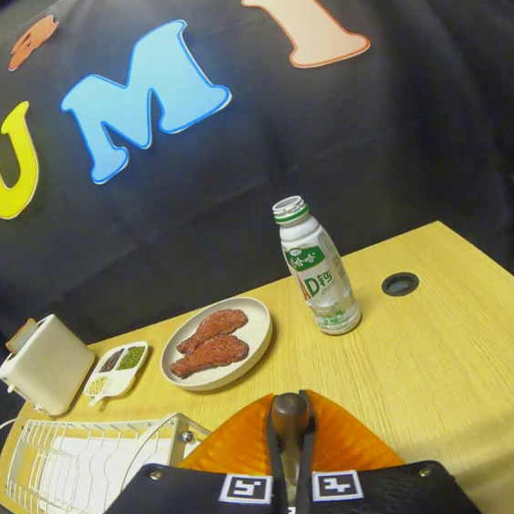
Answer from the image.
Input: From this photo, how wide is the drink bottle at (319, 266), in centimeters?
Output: 5.5 cm
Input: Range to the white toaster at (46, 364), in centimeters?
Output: 42.1 cm
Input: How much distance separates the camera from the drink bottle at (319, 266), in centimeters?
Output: 30.3 cm
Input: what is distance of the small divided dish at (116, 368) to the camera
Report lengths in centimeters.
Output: 49.1 cm
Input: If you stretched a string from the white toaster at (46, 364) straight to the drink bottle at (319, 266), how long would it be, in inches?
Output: 22.9 in
